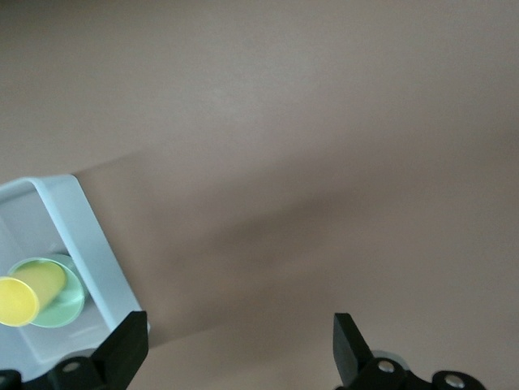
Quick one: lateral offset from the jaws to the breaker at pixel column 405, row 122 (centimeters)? I can't spot any breaker.
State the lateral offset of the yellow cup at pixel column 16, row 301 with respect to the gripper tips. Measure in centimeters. Just about 33.3 centimetres left.
